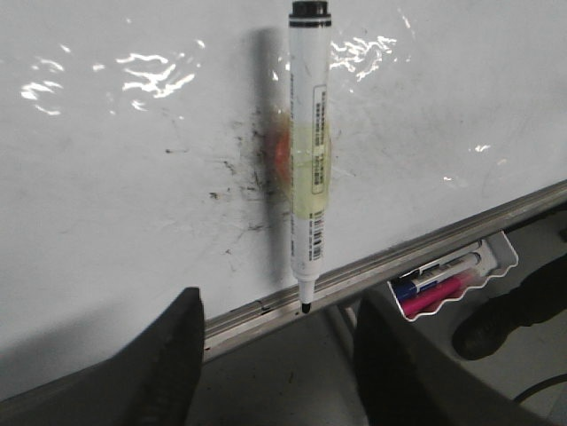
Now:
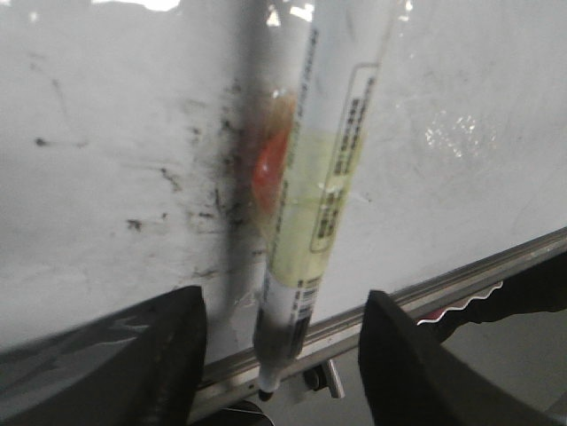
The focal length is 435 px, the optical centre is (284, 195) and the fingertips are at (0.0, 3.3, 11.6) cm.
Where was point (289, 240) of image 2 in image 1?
[299, 189]
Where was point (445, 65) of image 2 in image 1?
[384, 81]
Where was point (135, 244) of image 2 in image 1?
[215, 207]
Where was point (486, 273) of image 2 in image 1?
[469, 231]
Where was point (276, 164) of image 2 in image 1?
[286, 149]
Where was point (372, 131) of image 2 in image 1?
[344, 129]
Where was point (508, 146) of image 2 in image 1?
[453, 129]
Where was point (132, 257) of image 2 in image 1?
[214, 216]
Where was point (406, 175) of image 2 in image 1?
[377, 155]
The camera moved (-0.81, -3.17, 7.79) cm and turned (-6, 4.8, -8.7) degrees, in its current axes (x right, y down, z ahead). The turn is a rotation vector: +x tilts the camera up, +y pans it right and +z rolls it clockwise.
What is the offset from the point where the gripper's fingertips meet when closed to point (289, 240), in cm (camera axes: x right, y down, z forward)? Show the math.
In image 1: (299, 189)
Lens distortion: small
Corrected for the turn = (299, 189) rotated by (6, -4.8, 8.7) degrees = (267, 143)
Parallax in y = 143 - 240 = -97 px
Pixels from centre = 143 - 195 = -52 px
Depth = (focal length × move down - pixels from centre × move ahead) / parallax = (435 × (-3.17) - (-52) × 7.79) / (-97) = (-1378.95 - (-405.08)) / (-97) = -973.87 / (-97) = 10.0 cm
Right of the camera = (x - centre x) × depth / focal length = (289 - 284) × 10.0 / 435 = 0.1 cm
Down from the camera = (y - centre y) × depth / focal length = (240 - 195) × 10.0 / 435 = 1.0 cm
Offset = (right, down, depth) - fingertips = (0.1, 1.0, 10.0) - (0.0, 3.3, 11.6) = (0.1, -2.3, -1.6) cm
Would the fingertips close on that exact spot? no
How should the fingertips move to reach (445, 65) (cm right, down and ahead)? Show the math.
In image 1: (384, 81)
Lens distortion: small
Corrected for the turn = (384, 81) rotated by (6, -4.8, 8.7) degrees = (369, 48)
Parallax in x = 369 - 445 = -76 px
Pixels from centre = 369 - 284 = 85 px
Depth = (focal length × move right - pixels from centre × move ahead) / parallax = (435 × (-0.81) - 85 × 7.79) / (-76) = (-352.35 - 662.15) / (-76) = -1014.5 / (-76) = 13.3 cm
Right of the camera = (x - centre x) × depth / focal length = (445 - 284) × 13.3 / 435 = 4.9 cm
Down from the camera = (y - centre y) × depth / focal length = (65 - 195) × 13.3 / 435 = -4.0 cm
Offset = (right, down, depth) - fingertips = (4.9, -4.0, 13.3) - (0.0, 3.3, 11.6) = (4.9, -7.3, 1.7) cm
Would the fingertips close on that exact spot? no
